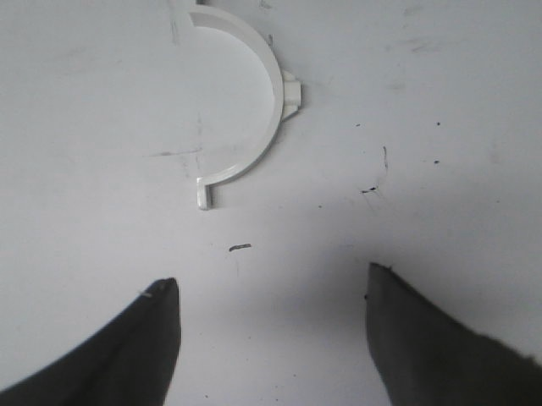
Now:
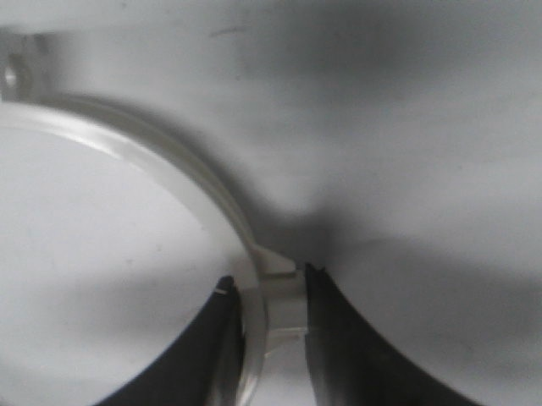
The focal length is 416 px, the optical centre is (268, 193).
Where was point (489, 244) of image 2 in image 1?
[80, 112]
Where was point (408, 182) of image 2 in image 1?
[40, 85]
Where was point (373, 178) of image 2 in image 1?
[25, 83]
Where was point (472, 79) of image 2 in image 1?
[63, 43]
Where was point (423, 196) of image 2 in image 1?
[47, 91]
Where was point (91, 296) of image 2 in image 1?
out of view
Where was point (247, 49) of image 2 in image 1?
out of view
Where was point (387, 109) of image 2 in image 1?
[29, 55]
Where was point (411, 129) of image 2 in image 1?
[40, 63]
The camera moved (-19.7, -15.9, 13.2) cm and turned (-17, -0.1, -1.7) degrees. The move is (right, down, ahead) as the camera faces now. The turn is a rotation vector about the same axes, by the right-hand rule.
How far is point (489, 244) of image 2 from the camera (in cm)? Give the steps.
Match in image 1: (80, 112)
Lens distortion: small
Without the rotation = (80, 112) rotated by (17, 0.1, 1.7) degrees = (64, -35)
Shift in x = 64 - 489 = -425 px
Pixels from centre = 64 - 268 = -204 px
Depth = (focal length * move right - pixels from centre * move ahead) / shift = (416 * (-19.7) - (-204) * 13.2) / (-425) = (-8195.2 - (-2692.8)) / (-425) = -5502.4 / (-425) = 12.9 cm
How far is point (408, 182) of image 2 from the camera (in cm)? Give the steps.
Match in image 1: (40, 85)
Lens distortion: small
Without the rotation = (40, 85) rotated by (17, 0.1, 1.7) degrees = (15, -70)
Shift in x = 15 - 408 = -393 px
Pixels from centre = 15 - 268 = -253 px
Depth = (focal length * move right - pixels from centre * move ahead) / shift = (416 * (-19.7) - (-253) * 13.2) / (-393) = (-8195.2 - (-3339.6)) / (-393) = -4855.6 / (-393) = 12.4 cm
